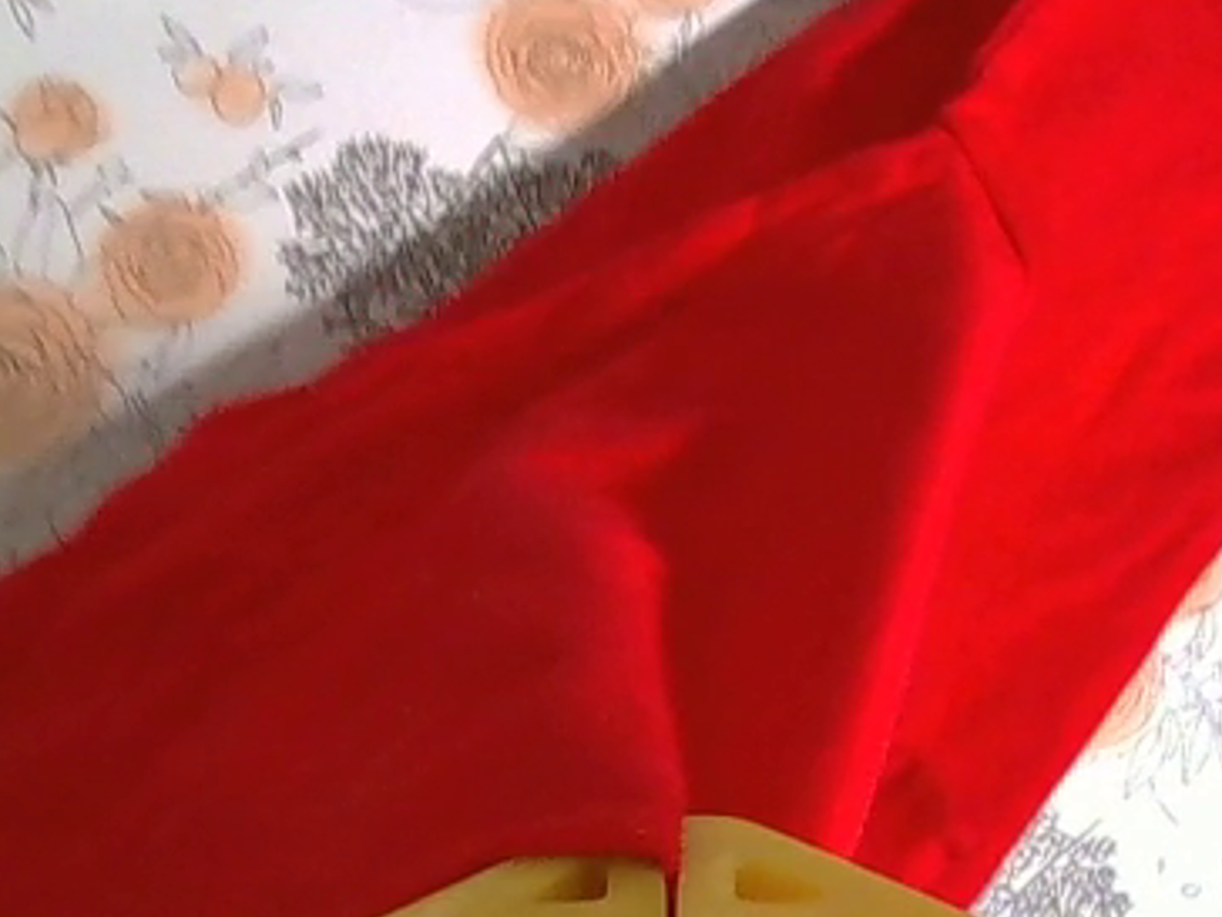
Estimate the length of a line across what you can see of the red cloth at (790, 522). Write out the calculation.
Real size ≈ 17.0 cm
Endpoints: (583, 205), (1002, 846)
Size in pixels = sqrt((1002 - 583)^2 + (846 - 205)^2) = 766 px
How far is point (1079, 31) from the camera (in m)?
0.335
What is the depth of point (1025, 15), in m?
0.326
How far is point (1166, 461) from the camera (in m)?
0.327
